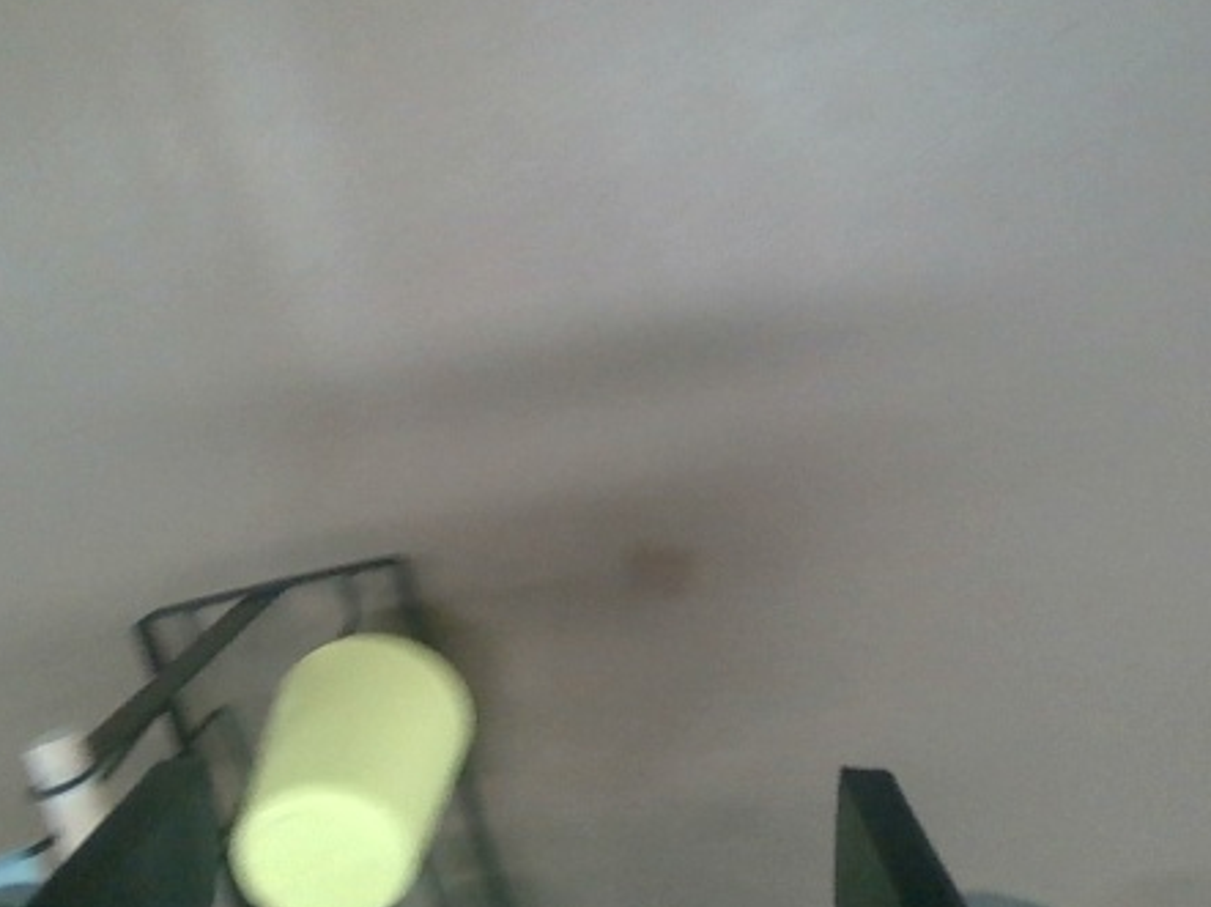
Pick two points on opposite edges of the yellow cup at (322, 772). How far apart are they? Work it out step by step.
Physical size: about 6.5 cm
Edges: (260, 747), (438, 818)
Size in pixels = sqrt((438 - 260)^2 + (818 - 747)^2) = 192 px
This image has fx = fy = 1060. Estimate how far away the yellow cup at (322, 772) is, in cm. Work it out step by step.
Distance = focal length * physical size / size in pixels = 1060 * 6.5 / 192 = 35.9 cm
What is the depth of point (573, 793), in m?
0.50
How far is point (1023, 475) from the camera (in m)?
0.45
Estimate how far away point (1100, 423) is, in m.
0.45
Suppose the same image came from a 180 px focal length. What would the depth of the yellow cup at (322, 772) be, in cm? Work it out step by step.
Distance = focal length * physical size / size in pixels = 180 * 6.5 / 192 = 6.1 cm
